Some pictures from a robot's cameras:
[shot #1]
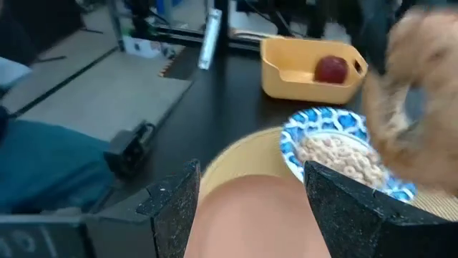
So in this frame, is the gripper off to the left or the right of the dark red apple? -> left
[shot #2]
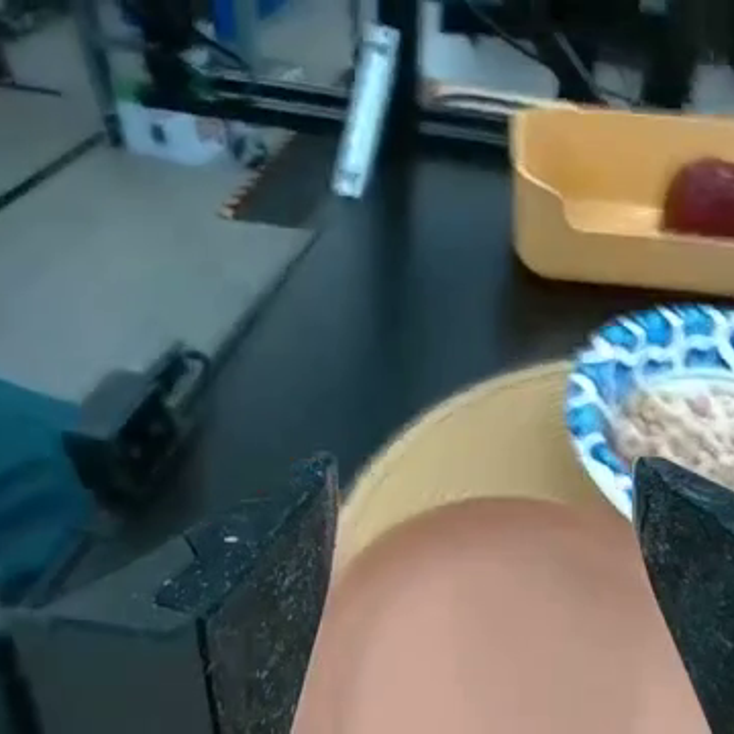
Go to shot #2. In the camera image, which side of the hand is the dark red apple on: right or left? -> right
